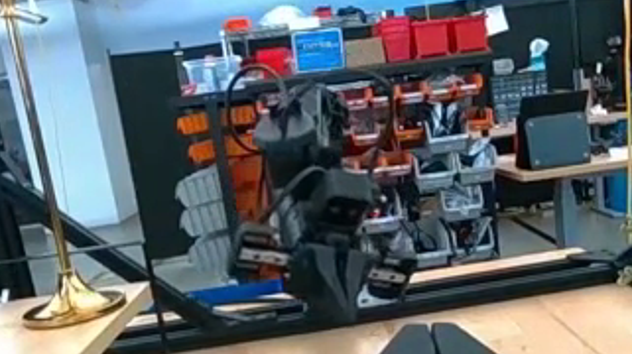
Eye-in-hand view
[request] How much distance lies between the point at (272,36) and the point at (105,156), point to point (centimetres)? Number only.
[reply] 183
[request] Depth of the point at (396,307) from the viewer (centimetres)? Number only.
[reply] 75
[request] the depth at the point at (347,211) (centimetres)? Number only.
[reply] 60
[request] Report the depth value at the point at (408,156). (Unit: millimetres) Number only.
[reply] 2342
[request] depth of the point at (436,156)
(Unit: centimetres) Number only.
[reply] 233
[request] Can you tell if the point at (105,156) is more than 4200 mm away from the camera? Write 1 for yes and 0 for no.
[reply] 1
